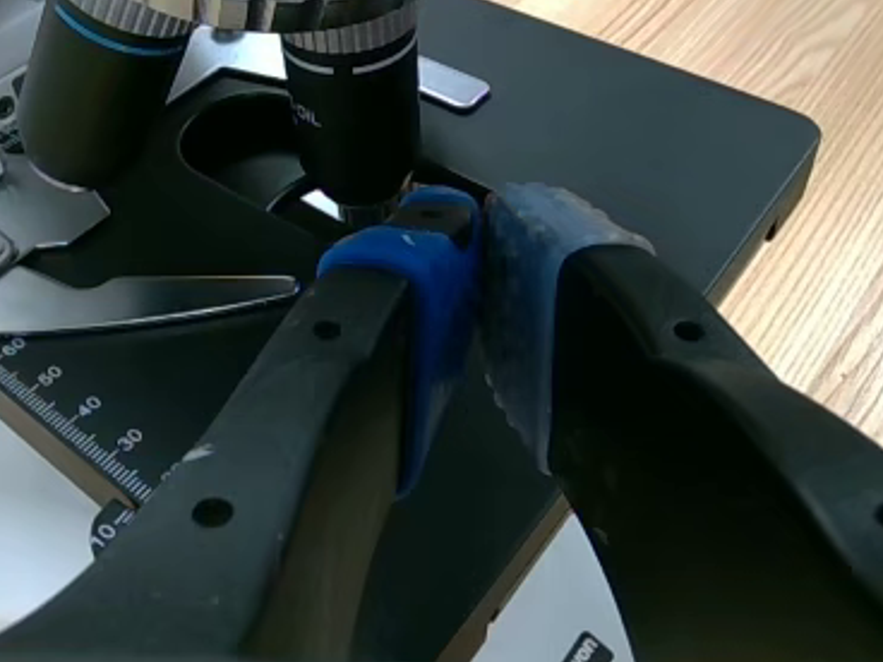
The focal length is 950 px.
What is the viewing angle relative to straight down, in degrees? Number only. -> 40
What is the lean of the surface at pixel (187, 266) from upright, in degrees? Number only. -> 87
